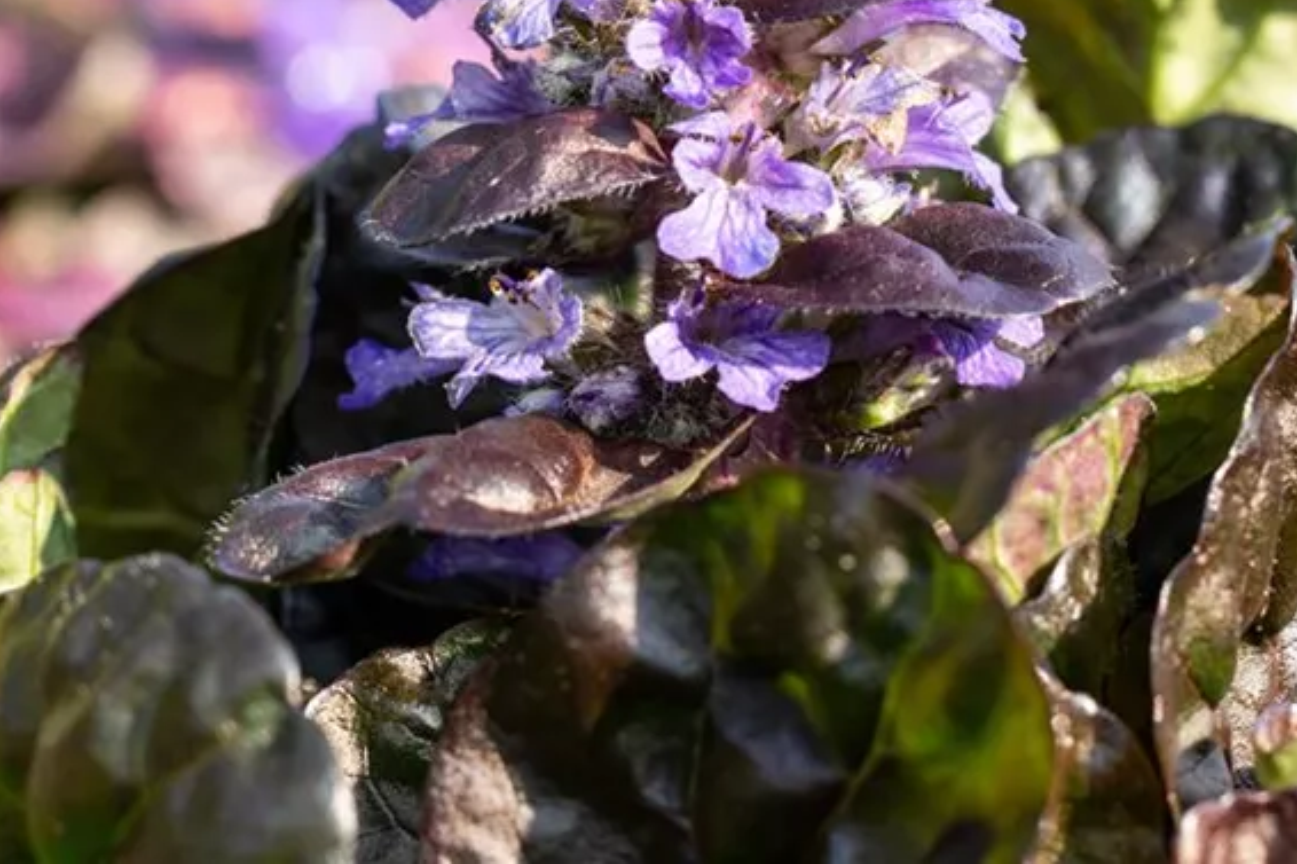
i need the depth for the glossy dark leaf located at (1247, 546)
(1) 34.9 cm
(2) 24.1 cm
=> (2)
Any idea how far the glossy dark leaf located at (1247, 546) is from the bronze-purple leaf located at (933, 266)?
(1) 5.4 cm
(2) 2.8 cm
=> (2)
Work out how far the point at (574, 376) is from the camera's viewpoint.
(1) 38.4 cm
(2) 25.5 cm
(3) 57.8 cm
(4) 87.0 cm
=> (2)
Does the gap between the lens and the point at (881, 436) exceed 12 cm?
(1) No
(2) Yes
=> (2)
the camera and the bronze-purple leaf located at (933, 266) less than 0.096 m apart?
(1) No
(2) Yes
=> (1)
